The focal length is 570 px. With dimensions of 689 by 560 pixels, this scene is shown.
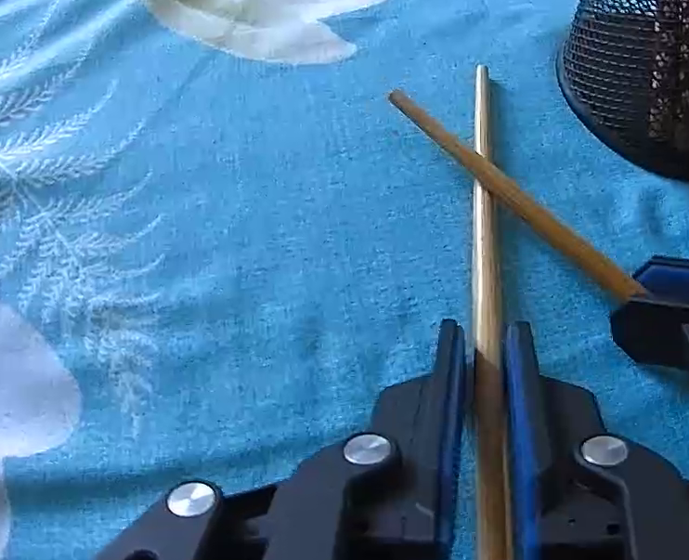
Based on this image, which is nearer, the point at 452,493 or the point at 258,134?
the point at 452,493

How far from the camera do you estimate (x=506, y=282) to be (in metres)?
0.130

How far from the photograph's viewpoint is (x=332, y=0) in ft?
0.592

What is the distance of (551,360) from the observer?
4.72 inches

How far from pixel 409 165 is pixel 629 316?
6.8 cm

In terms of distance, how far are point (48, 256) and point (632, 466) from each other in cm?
13.8

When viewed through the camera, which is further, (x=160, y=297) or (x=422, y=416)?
(x=160, y=297)

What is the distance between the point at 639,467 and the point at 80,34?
0.669 feet

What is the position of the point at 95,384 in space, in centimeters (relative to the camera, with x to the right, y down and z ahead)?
(-5.8, 2.5, 12.1)

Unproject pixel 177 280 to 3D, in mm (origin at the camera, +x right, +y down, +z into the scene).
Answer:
(-40, 1, 133)

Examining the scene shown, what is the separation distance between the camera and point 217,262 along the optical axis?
0.443ft

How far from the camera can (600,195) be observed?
0.141 meters

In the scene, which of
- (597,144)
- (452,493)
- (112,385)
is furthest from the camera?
(597,144)

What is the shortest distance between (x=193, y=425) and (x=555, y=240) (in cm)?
9.3

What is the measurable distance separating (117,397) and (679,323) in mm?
121

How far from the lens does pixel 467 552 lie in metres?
0.103

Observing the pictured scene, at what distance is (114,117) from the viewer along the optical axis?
158 mm

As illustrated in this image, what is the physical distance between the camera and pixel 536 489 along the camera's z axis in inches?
2.86

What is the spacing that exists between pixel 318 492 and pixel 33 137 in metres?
0.143

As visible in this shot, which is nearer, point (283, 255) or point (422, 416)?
point (422, 416)

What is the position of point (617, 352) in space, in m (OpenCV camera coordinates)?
(0.061, 0.018, 0.120)

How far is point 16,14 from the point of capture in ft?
0.605

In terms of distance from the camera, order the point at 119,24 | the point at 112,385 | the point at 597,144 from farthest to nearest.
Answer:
the point at 119,24 > the point at 597,144 > the point at 112,385
